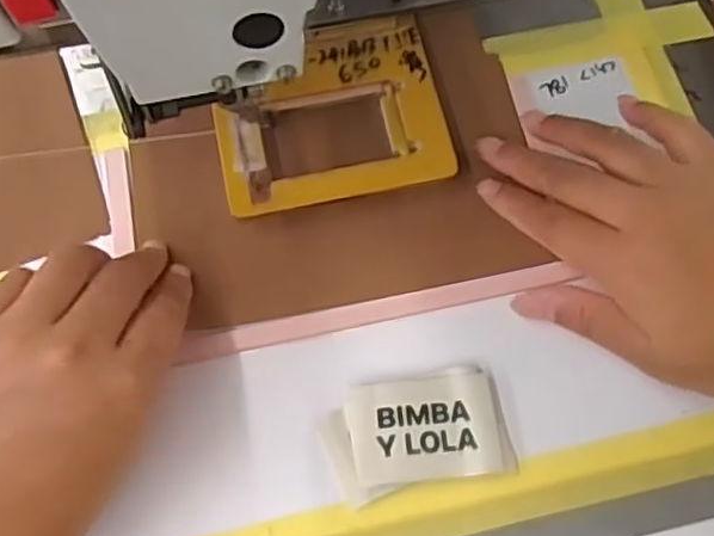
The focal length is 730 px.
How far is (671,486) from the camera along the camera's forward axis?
0.29 m

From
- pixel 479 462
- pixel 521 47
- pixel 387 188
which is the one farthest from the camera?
pixel 521 47

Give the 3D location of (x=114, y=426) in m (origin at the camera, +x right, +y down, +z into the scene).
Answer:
(-0.083, 0.055, 0.254)

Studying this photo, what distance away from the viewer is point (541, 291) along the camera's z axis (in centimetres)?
30.7

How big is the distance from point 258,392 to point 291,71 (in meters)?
0.13

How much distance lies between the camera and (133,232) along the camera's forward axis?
1.134ft

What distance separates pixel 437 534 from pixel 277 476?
0.223 feet

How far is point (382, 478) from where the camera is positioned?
288mm

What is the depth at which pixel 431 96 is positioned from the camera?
34.9 cm

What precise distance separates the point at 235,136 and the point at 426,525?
0.627 feet

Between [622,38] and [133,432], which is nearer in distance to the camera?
[133,432]

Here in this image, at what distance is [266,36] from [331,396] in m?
0.15

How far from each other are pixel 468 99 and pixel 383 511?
0.20m

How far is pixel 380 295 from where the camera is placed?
33.4 cm

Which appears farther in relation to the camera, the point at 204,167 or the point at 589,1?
the point at 589,1

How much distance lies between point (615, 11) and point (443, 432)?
250 millimetres

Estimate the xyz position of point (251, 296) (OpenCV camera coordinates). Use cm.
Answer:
(-4.8, 1.3, 33.2)

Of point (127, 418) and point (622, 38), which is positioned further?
point (622, 38)

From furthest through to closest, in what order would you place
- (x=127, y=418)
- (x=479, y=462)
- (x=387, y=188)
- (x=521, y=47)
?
(x=521, y=47) → (x=387, y=188) → (x=479, y=462) → (x=127, y=418)

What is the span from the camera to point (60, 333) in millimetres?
253

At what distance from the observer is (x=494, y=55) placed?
38.1 cm

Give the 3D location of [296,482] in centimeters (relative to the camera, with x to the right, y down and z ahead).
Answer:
(-2.4, 8.7, 29.8)

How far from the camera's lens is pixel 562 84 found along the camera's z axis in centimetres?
37.5
